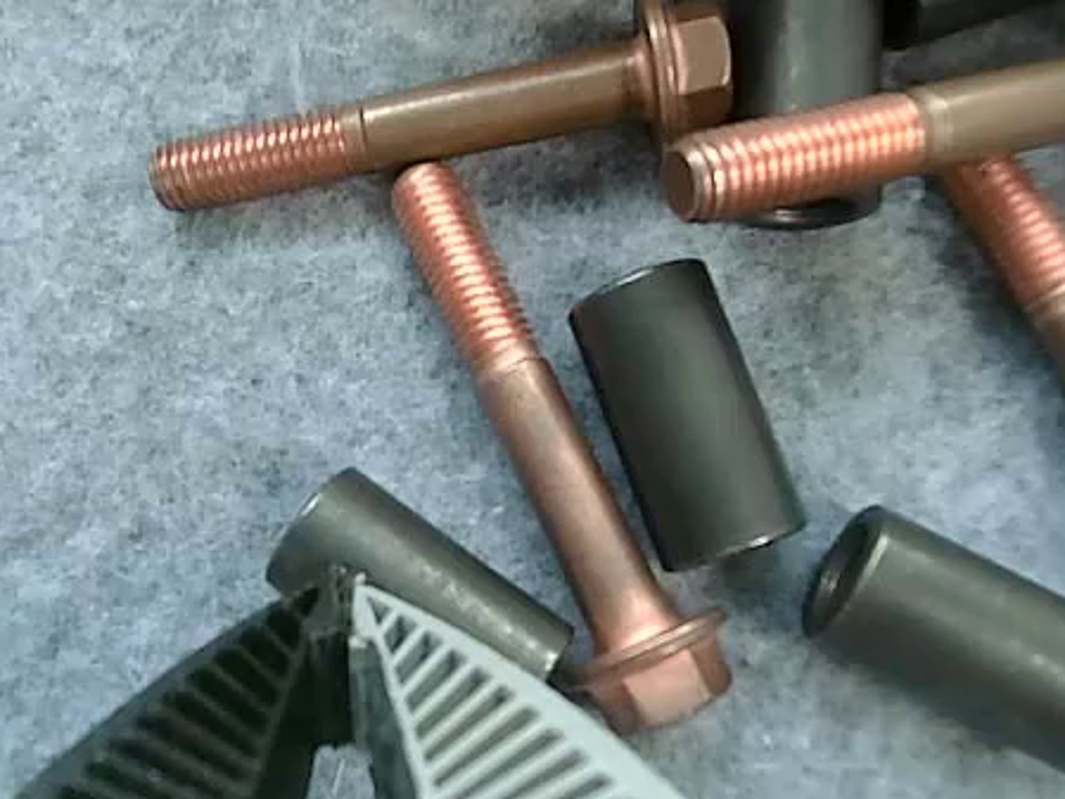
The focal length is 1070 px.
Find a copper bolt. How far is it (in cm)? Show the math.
Position in the image: (658, 667)
Opposite edges: (415, 256), (691, 713)
Apparent size = √((691 - 415)² + (713 - 256)²) = 534 px
True size ≈ 6.5 cm
Distance = focal length · true size / apparent size = 1070 · 6.5 / 534 = 13.0 cm
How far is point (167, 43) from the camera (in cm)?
15.1
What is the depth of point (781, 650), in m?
0.13
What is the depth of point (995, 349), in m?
0.13
